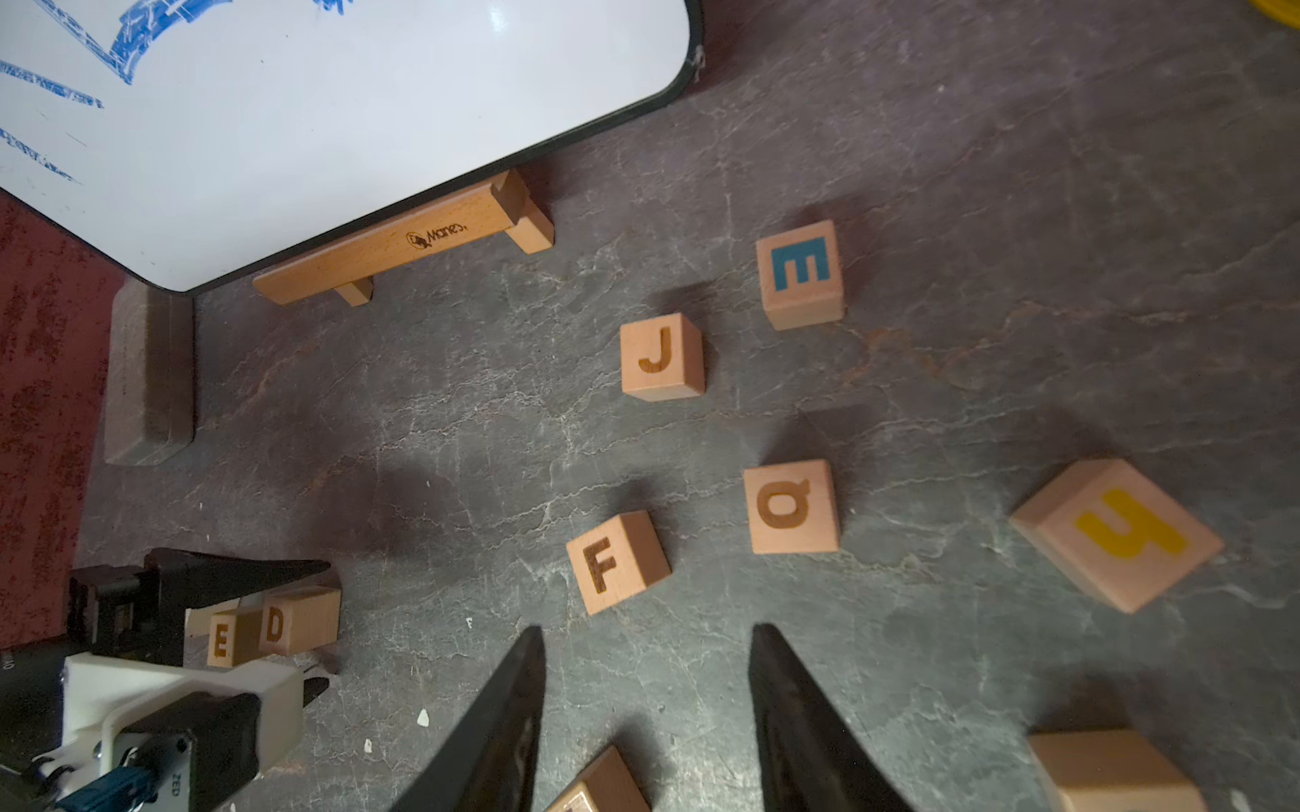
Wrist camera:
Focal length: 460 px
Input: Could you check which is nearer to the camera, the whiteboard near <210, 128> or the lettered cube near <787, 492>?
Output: the lettered cube
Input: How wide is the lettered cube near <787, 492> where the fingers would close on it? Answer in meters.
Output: ~0.030 metres
